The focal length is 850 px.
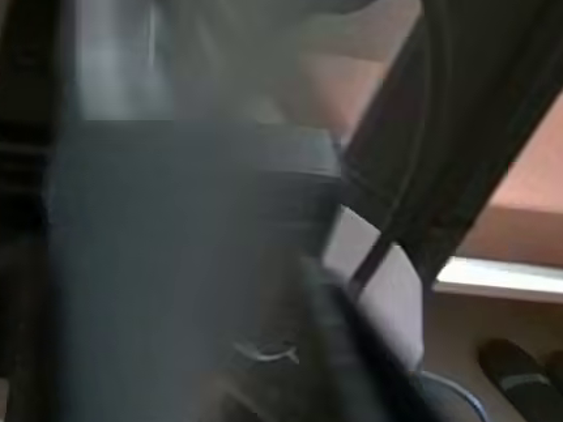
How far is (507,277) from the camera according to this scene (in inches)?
45.51

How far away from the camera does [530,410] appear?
1.495 m

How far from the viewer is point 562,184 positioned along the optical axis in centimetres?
122.5

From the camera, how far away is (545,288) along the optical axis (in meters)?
1.163
